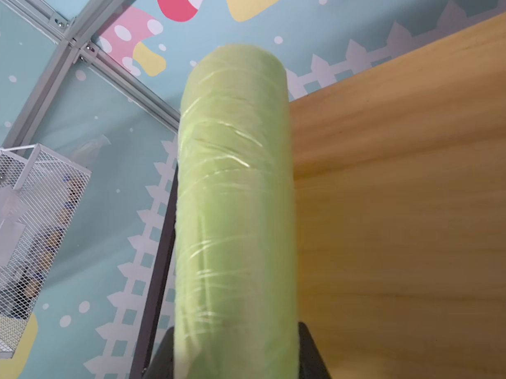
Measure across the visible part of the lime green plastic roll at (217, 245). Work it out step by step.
Physical size: about 3.7 cm
Endpoints: (175, 245), (294, 245)
Size in pixels = 294 - 175 = 119 px
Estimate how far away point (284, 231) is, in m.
0.09
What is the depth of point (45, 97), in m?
0.49
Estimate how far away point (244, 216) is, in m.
0.08
